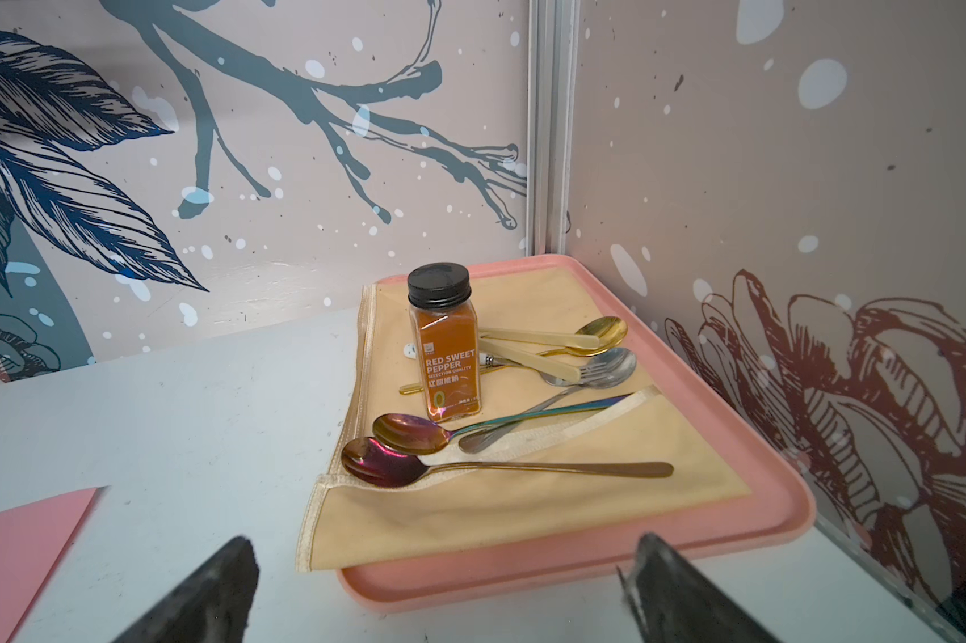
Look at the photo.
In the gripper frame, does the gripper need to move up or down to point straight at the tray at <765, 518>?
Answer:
down
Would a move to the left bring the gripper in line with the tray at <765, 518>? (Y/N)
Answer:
N
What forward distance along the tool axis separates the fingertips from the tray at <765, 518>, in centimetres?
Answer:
8.6 cm
